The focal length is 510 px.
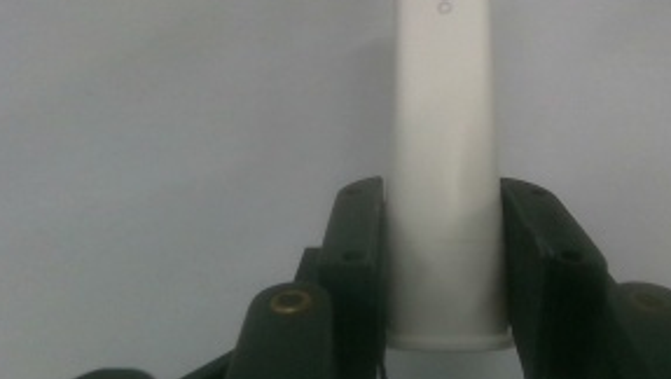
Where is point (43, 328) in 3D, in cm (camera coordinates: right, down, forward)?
(-6.8, 3.3, 12.7)

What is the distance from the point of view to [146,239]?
13.1 centimetres

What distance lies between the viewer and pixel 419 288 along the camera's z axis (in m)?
0.077

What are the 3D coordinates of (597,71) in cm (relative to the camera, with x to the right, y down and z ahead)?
(7.6, -3.5, 14.0)

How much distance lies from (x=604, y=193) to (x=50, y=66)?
0.151 m

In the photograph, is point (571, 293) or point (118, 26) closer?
point (571, 293)

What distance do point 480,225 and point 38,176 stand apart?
0.111 m

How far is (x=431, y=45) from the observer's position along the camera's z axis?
3.20 inches

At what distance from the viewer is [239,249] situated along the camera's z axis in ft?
0.427

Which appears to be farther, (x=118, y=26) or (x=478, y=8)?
(x=118, y=26)

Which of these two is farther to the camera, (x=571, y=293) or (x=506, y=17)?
(x=506, y=17)

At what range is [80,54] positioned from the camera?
13.9 centimetres

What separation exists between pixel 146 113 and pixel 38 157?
0.091 feet

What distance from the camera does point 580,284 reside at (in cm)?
6.1

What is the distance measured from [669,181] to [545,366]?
0.099 meters

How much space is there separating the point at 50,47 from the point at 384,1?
0.089 m

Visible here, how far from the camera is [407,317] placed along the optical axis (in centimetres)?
7.7

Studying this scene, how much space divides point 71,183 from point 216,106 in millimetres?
40

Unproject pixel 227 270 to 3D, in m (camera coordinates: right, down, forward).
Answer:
(-0.026, 0.020, 0.129)

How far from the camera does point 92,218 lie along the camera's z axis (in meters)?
0.131

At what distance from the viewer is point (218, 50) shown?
5.49 inches
